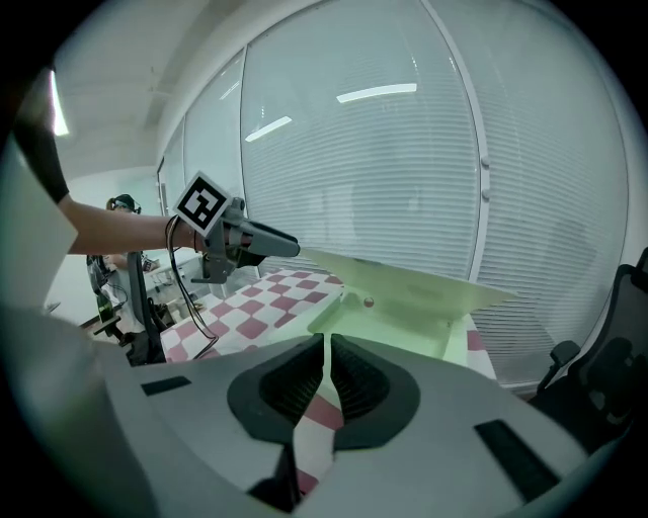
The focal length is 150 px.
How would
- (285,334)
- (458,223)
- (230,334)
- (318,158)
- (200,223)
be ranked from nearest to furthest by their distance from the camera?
(200,223)
(285,334)
(230,334)
(458,223)
(318,158)

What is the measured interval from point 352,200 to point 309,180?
217mm

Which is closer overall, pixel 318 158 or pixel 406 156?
pixel 406 156

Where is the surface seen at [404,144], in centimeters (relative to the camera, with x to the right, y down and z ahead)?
(27.4, -39.6, 42.5)

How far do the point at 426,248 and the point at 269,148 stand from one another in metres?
0.850

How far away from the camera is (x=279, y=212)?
2.448ft

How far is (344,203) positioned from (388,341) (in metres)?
0.503

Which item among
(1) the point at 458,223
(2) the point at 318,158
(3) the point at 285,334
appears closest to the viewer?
(3) the point at 285,334

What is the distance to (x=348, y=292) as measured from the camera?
37.9cm

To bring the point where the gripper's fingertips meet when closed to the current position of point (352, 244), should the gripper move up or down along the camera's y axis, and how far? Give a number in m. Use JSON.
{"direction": "up", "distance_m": 0.110}

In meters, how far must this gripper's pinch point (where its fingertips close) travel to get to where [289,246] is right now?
0.156

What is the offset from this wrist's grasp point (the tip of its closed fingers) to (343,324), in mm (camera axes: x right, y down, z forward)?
(50, 104, 237)

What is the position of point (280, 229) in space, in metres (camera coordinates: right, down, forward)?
(-0.233, -0.150, 0.774)

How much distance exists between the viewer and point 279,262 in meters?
0.836

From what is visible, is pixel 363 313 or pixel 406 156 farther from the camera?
pixel 406 156

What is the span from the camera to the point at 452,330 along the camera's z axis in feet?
0.743

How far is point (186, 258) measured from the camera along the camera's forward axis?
3.884ft

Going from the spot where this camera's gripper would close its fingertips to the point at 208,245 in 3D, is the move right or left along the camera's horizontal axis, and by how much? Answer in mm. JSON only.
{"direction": "left", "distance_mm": 153}

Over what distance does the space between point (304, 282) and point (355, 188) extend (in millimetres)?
429

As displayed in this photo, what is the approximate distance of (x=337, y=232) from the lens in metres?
0.645

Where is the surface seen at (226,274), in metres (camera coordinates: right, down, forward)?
(-0.159, 0.027, 0.219)

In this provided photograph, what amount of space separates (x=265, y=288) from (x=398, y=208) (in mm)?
593

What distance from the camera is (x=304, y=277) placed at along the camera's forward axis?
2.178ft

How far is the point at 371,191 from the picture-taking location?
0.534 metres

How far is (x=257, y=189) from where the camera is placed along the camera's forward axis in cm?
76.5

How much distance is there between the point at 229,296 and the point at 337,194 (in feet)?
1.956

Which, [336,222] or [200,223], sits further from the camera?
[336,222]
